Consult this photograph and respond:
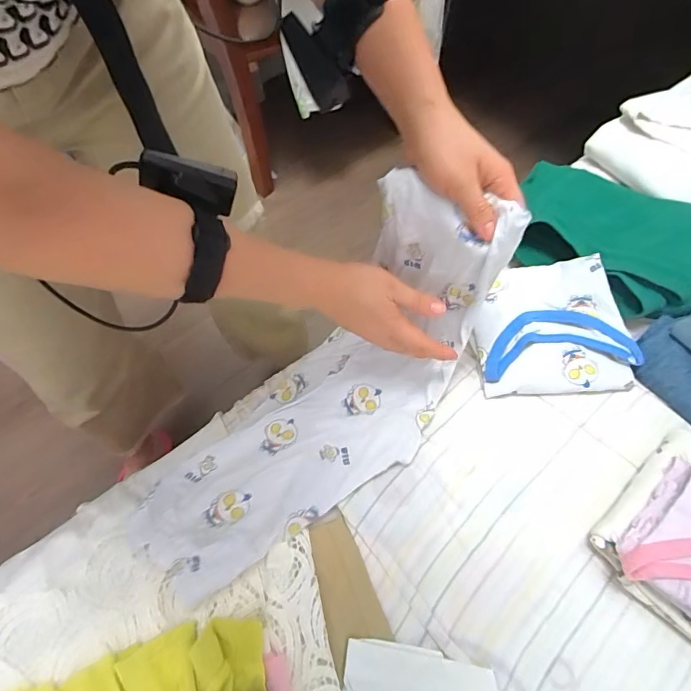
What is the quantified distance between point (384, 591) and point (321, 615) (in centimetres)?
6.1

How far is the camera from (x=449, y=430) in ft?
1.570

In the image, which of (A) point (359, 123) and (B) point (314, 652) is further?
(A) point (359, 123)

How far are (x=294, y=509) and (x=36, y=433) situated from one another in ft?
2.995

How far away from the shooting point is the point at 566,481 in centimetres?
44.2

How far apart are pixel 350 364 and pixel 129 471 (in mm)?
665

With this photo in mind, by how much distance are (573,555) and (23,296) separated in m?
0.607

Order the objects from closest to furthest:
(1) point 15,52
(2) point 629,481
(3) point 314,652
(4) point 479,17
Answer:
1. (1) point 15,52
2. (3) point 314,652
3. (2) point 629,481
4. (4) point 479,17

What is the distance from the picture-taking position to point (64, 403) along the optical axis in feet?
2.003

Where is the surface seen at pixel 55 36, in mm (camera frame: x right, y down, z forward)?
(-208, -221, 316)

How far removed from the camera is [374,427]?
47.5 centimetres

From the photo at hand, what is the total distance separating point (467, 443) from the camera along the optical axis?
468 mm

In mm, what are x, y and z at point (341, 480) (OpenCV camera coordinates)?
(-4, 136, 445)

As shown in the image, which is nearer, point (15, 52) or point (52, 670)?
point (15, 52)

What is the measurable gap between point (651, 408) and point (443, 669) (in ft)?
1.081

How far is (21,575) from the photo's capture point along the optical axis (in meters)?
0.431

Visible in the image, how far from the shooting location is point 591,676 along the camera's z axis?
0.368 m

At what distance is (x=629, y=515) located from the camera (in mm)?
390

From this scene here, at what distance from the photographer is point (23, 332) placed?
0.497 meters

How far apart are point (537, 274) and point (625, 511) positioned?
271mm

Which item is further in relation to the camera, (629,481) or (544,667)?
(629,481)

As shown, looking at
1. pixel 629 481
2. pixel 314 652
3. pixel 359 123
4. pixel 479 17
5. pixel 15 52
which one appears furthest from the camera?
pixel 359 123

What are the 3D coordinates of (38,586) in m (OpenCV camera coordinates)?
(-0.294, 0.231, 0.423)
